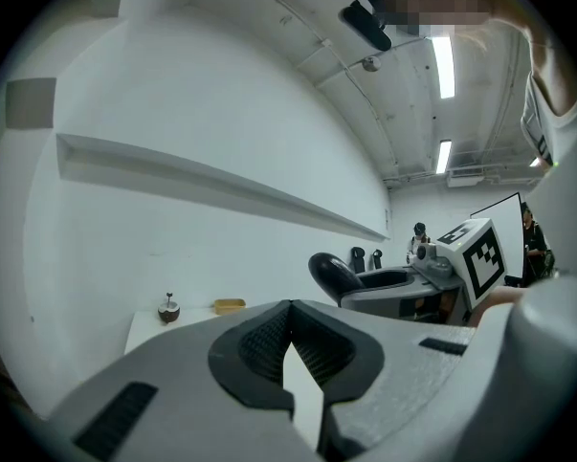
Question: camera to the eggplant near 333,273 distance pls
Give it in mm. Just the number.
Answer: 157

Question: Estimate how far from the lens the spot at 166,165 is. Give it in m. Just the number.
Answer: 0.570

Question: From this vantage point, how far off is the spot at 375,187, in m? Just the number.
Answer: 2.807

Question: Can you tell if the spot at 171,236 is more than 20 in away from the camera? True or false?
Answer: true

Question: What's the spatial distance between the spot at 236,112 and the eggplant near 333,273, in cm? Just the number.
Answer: 103.3

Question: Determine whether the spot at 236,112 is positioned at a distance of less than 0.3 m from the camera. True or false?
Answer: false

